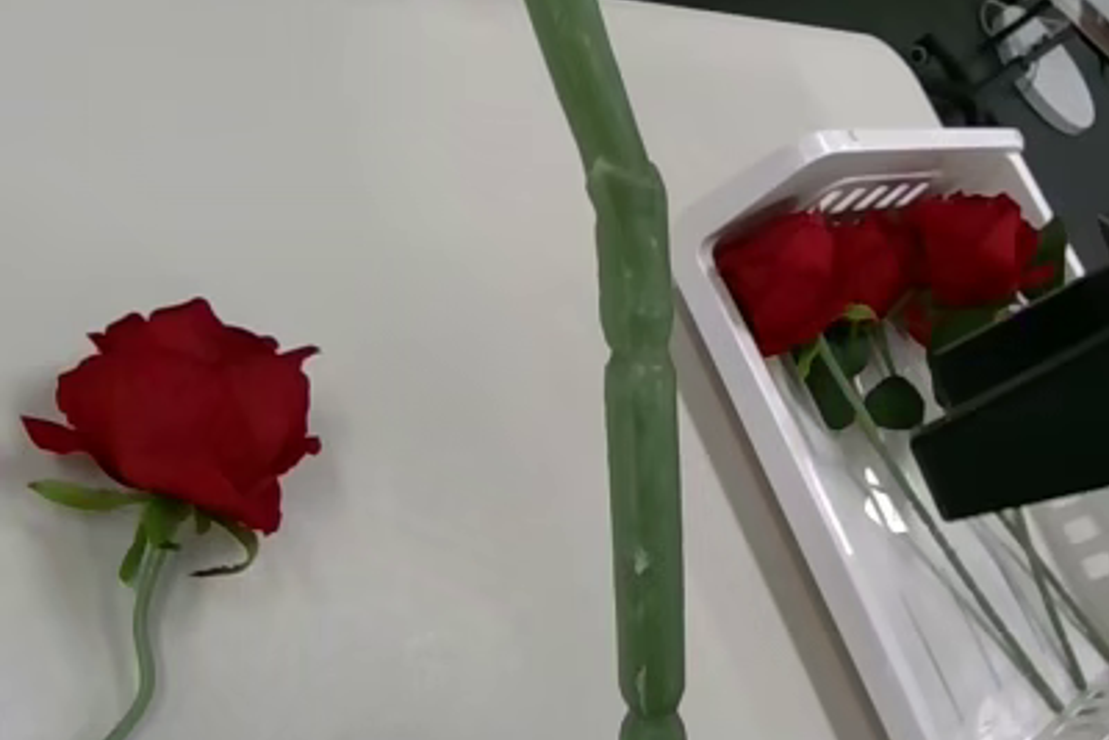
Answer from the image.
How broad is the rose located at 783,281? Around 6 cm
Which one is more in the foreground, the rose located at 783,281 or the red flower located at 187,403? The red flower
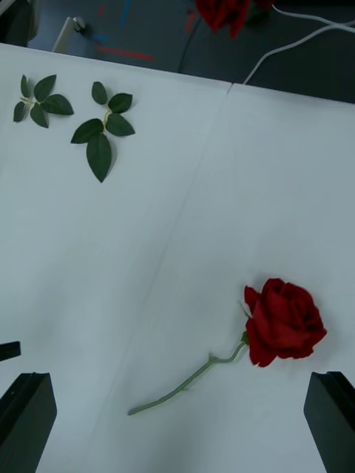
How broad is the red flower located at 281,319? Around 7 cm
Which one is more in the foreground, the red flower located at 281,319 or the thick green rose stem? The red flower
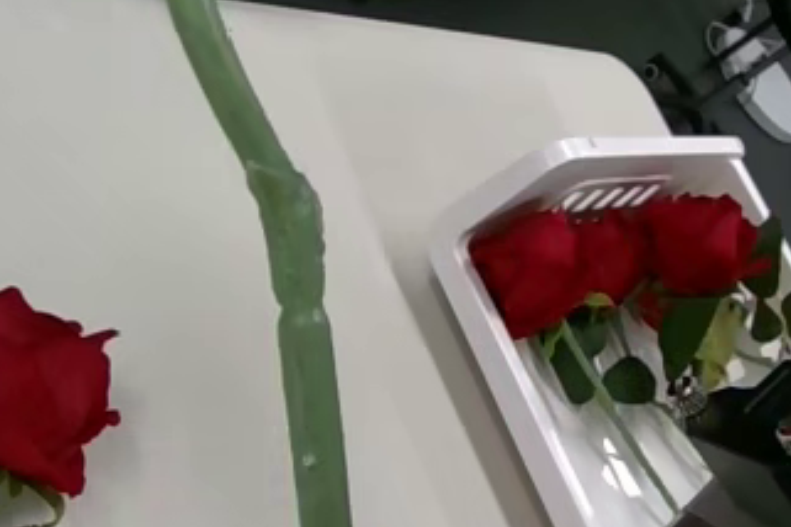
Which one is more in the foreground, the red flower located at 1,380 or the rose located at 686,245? The red flower
